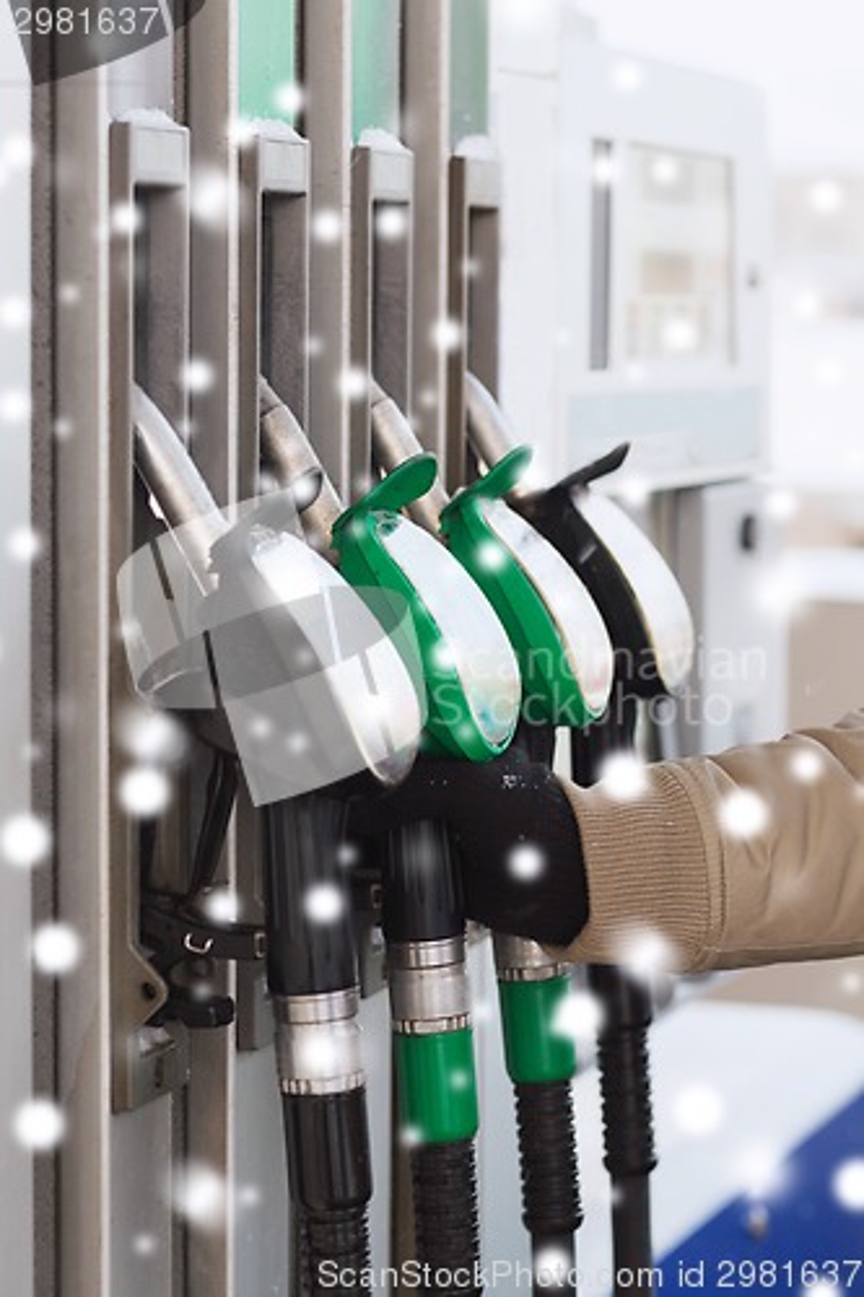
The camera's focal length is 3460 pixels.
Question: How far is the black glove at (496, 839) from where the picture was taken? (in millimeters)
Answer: About 2223 mm.

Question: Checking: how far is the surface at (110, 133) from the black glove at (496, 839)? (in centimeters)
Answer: About 51.0 cm.

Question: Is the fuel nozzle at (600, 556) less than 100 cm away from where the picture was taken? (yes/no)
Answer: No.

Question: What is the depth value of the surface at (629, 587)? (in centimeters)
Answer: About 243.0 cm.

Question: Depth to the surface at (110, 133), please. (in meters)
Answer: About 2.171 m.

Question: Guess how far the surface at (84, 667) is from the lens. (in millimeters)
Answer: About 2192 mm.

